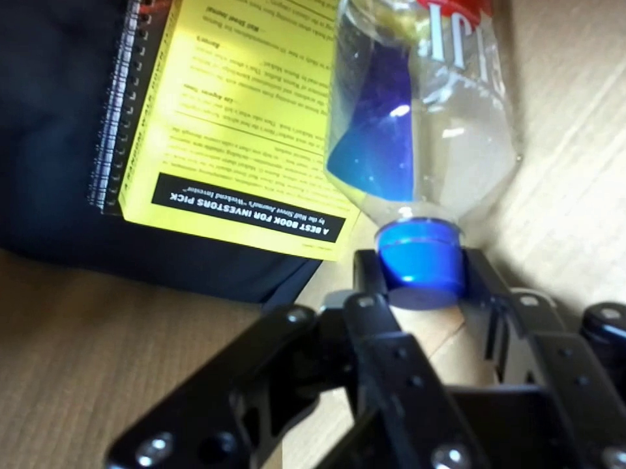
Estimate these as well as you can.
Could you estimate how far point (x=249, y=98) is from the camera (mm)? about 269 millimetres
What is the depth value of the spiral notebook at (x=115, y=105) (mm)? about 262 millimetres
Range to point (x=113, y=208) (mm)? about 294 millimetres
how far away is the yellow book at (x=235, y=142) from the camera in this shot
In mm, please. about 280 millimetres
Compared with point (x=273, y=209), is point (x=597, y=363) closer to the camera? yes
